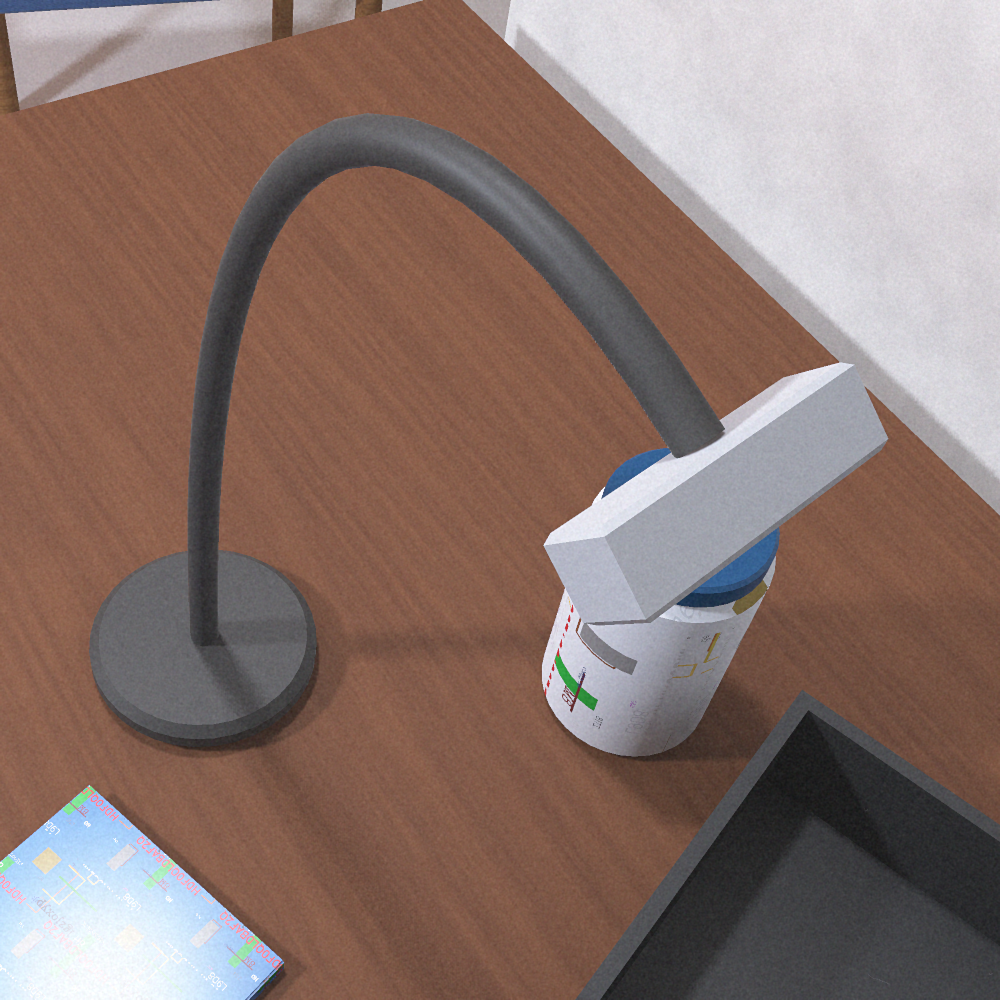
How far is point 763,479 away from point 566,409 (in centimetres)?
53.5

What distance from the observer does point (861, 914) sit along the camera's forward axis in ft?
2.248

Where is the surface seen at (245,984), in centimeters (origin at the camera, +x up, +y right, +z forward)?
(-21.3, -11.2, 61.8)

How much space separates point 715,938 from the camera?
667 mm

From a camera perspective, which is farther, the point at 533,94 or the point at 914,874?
the point at 533,94

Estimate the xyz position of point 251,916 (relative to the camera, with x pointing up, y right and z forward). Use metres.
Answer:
(-0.191, -0.114, 0.646)

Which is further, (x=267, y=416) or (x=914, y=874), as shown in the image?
(x=267, y=416)

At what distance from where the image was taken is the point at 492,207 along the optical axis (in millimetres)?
347

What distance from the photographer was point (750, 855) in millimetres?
696

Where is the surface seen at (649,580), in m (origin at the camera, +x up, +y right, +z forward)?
(-0.018, 0.033, 0.313)

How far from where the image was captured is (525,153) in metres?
1.014

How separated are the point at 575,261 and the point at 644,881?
42.5 centimetres

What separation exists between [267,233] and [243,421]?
385mm

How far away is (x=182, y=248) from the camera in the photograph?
90.6 centimetres

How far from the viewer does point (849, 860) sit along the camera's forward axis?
2.303 feet

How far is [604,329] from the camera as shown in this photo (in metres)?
0.337

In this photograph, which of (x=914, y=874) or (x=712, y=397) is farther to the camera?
(x=712, y=397)

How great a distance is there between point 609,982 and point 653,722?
0.489 feet

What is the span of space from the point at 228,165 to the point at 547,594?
0.396 metres

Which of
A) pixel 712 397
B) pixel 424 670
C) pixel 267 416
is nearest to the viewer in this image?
pixel 424 670

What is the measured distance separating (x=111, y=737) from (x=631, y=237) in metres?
0.498

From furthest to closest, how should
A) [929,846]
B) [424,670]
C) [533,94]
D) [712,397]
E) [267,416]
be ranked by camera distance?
[533,94] > [712,397] > [267,416] > [424,670] > [929,846]

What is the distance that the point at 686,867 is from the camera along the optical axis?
0.609 m
